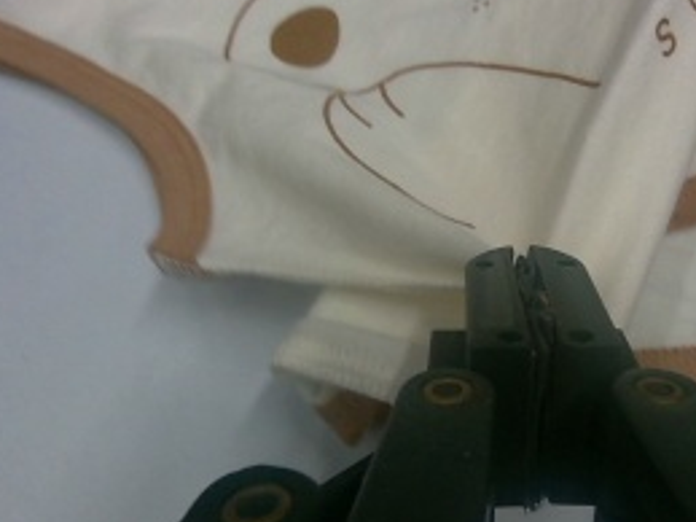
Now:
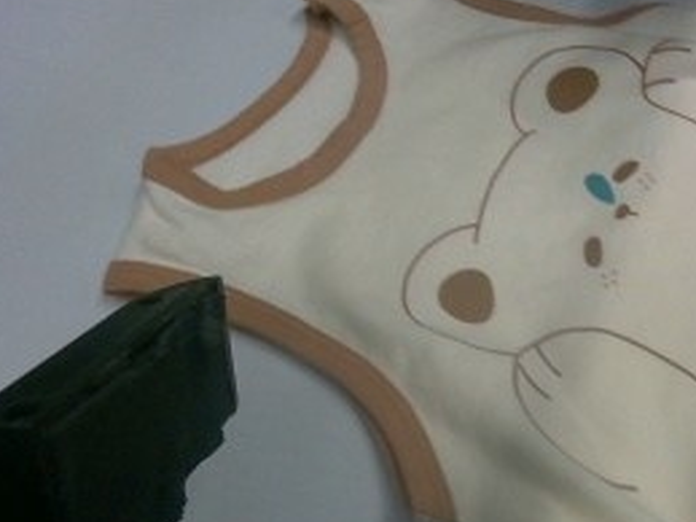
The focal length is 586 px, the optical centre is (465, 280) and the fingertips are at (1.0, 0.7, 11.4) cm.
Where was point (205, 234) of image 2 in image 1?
out of view
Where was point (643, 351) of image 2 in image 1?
[508, 71]
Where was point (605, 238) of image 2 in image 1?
out of view
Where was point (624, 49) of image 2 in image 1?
out of view
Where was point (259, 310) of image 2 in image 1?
[46, 54]
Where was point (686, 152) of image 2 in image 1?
out of view
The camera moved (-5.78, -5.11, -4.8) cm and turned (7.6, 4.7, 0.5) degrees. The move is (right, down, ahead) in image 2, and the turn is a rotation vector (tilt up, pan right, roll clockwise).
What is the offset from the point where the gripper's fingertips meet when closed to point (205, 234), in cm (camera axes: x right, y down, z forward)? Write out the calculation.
In image 1: out of view, so can't triangulate
Depth: about 22.0 cm
Right of the camera = (x - centre x) * depth / focal length = (205 - 465) * 22.0 / 586 = -9.8 cm
Down from the camera = (y - centre y) * depth / focal length = (234 - 280) * 22.0 / 586 = -1.7 cm
Offset = (right, down, depth) - fingertips = (-9.8, -1.7, 22.0) - (1.0, 0.7, 11.4) = (-10.8, -2.4, 10.6) cm
Between the fingers? no
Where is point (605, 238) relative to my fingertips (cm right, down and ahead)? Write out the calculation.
In image 1: out of view, so can't triangulate
Depth: about 22.8 cm
Right of the camera = (x - centre x) * depth / focal length = (605 - 465) * 22.8 / 586 = 5.4 cm
Down from the camera = (y - centre y) * depth / focal length = (238 - 280) * 22.8 / 586 = -1.6 cm
Offset = (right, down, depth) - fingertips = (5.4, -1.6, 22.8) - (1.0, 0.7, 11.4) = (4.4, -2.3, 11.4) cm
Between the fingers? no
